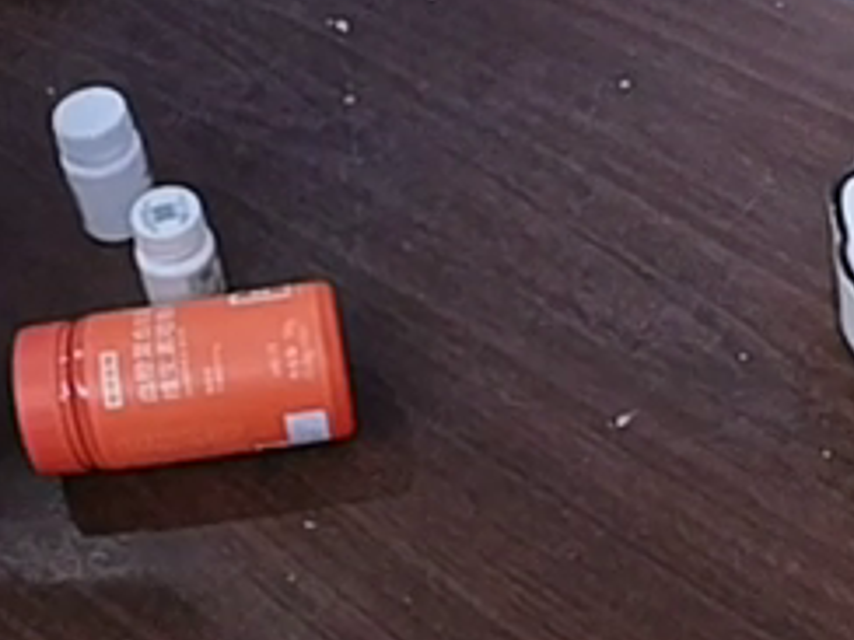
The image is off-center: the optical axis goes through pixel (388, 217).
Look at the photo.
**Question:** Using a camera-centered coordinate system with x right, y down, z forward, where is the orange bottle, in cm?
**Answer:** [-4.5, 4.9, 37.0]

